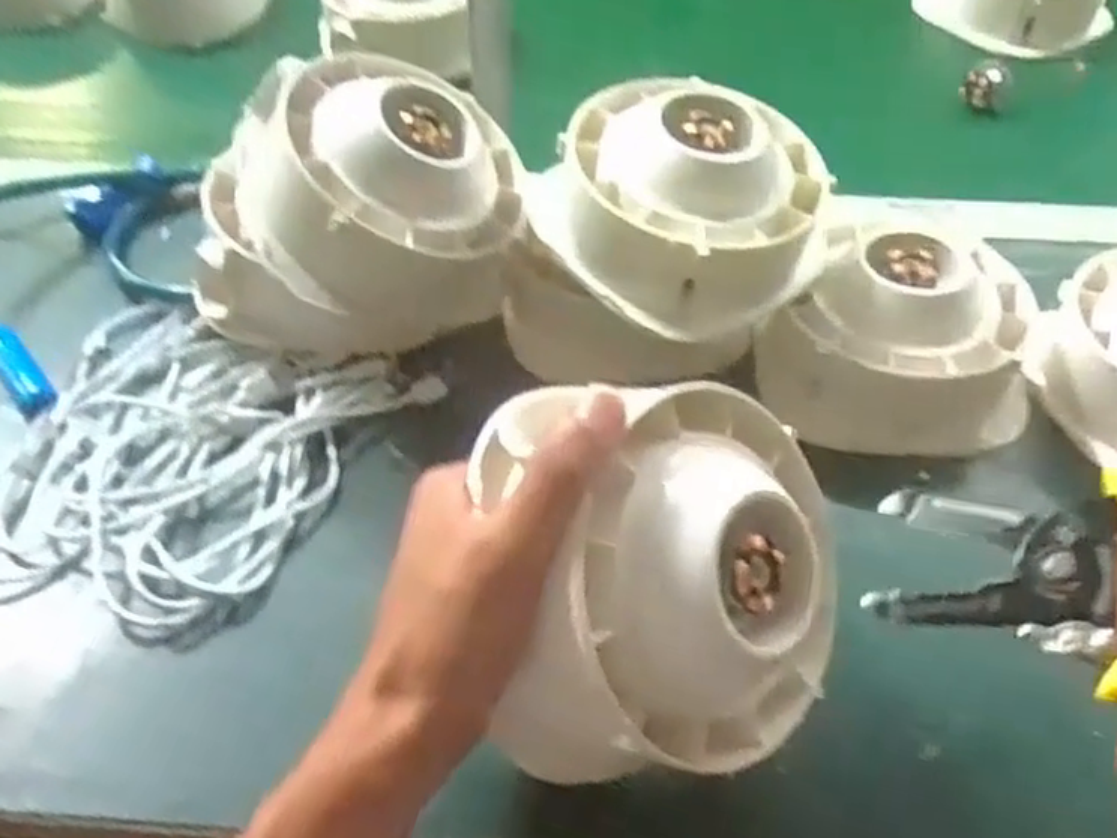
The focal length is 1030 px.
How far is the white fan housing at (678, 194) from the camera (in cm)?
50.9
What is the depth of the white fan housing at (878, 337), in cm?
52.1
